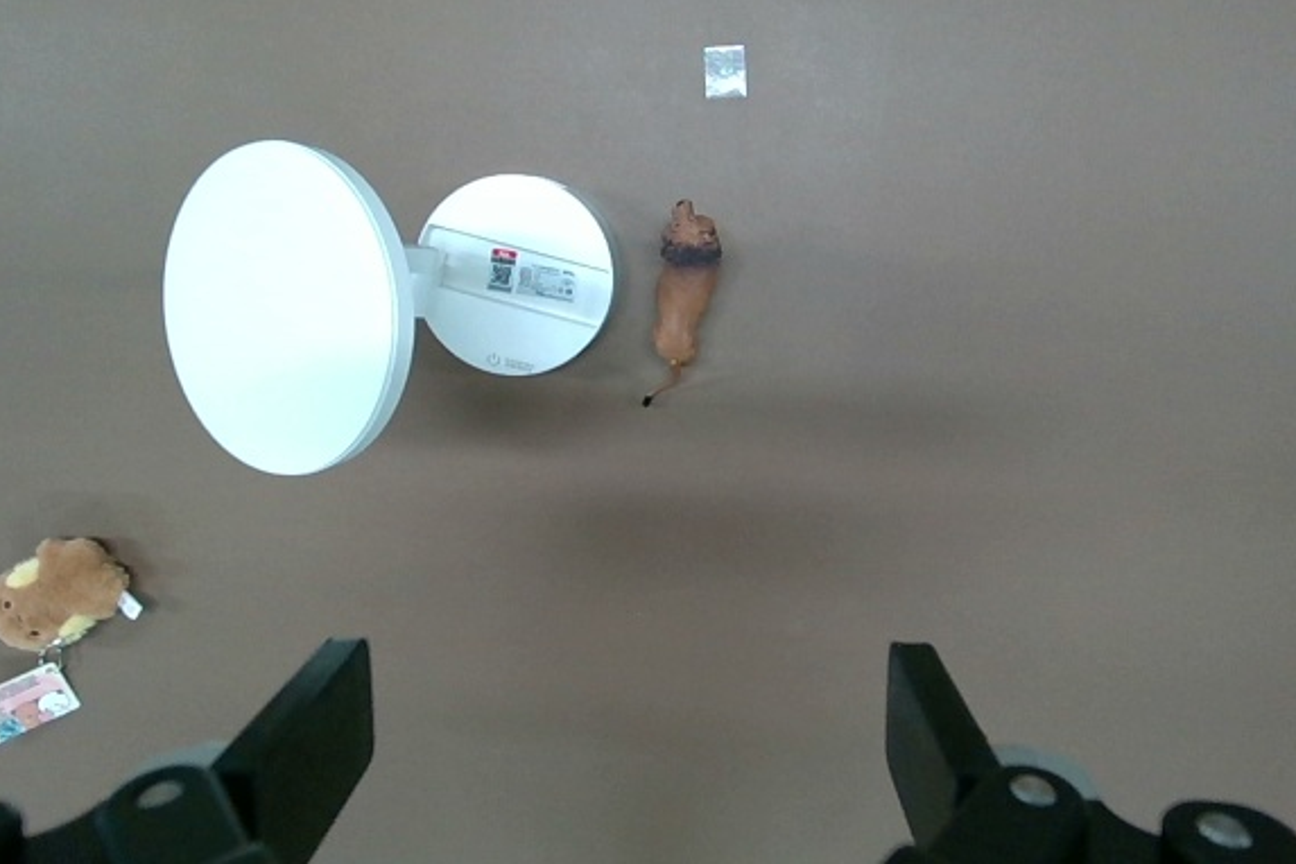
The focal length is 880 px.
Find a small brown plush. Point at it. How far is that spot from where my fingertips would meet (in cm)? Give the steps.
Where the fingertips would meet: at (632, 662), depth ≈ 16.4 cm
Small brown plush: at (71, 586), depth ≈ 54.7 cm
Forward = object depth − fingertip depth = 54.7 − 16.4 = 38.3 cm
Right of the fingertips ≈ -37.8 cm
Down from the fingertips ≈ 9.9 cm
Distance = √(forward² + right² + down²) = √(38.3² + (-37.8)² + 9.9²) = 54.7 cm
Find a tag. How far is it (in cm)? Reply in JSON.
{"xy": [14, 706], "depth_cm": 58.6}
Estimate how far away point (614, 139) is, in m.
0.526
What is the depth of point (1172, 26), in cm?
50.6
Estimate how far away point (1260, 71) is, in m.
0.508
